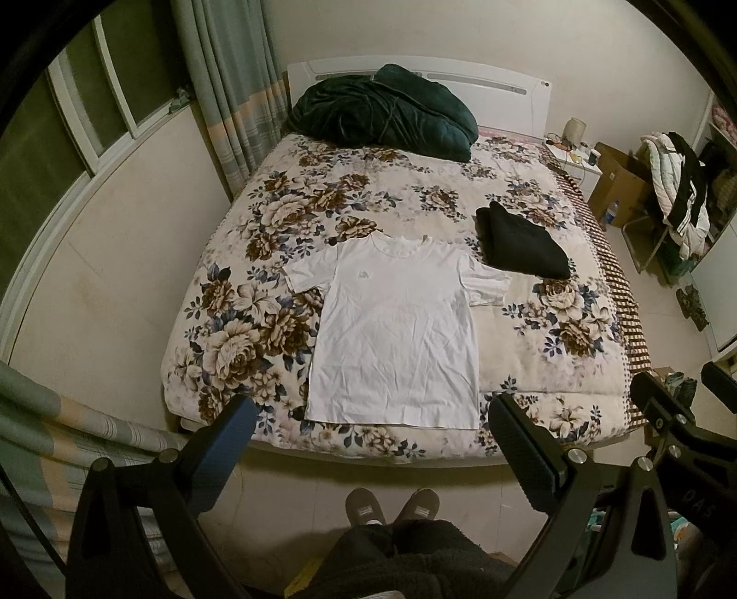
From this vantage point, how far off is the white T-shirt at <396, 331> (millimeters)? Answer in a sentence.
From where the picture was taken, the white T-shirt at <396, 331> is about 767 millimeters away.

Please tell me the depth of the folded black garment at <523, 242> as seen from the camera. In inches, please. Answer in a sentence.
The camera is separated from the folded black garment at <523, 242> by 33 inches.

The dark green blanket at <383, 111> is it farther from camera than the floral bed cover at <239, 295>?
Yes.

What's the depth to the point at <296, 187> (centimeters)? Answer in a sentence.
Seen from the camera, the point at <296, 187> lies at a depth of 111 centimeters.

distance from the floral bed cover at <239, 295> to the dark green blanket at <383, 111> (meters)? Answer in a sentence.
The distance from the floral bed cover at <239, 295> to the dark green blanket at <383, 111> is 1.07 meters.

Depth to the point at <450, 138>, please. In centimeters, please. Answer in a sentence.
From where the picture was taken, the point at <450, 138> is about 112 centimeters away.

